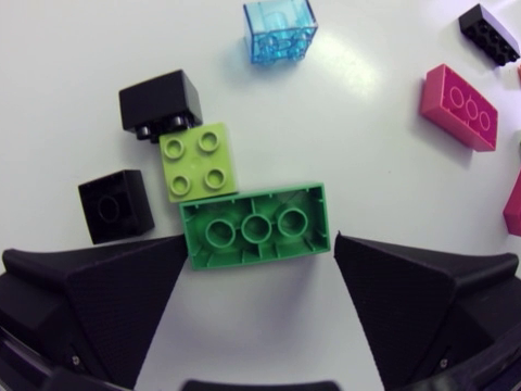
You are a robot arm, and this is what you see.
Q: I'd like to know the width of the lime small brick seen at (199, 161).
A: 32 millimeters.
